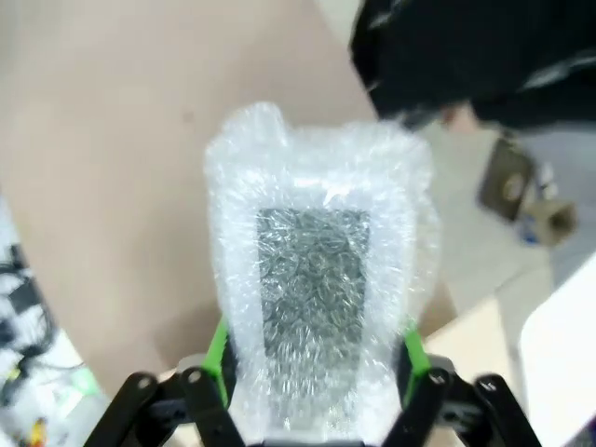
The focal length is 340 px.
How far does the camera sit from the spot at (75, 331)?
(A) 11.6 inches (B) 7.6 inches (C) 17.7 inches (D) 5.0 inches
C
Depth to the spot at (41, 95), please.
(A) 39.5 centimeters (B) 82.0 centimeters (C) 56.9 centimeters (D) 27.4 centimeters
A
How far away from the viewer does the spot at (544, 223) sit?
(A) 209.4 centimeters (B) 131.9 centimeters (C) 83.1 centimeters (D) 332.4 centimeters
B
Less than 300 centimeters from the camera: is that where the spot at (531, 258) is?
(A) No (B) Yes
B
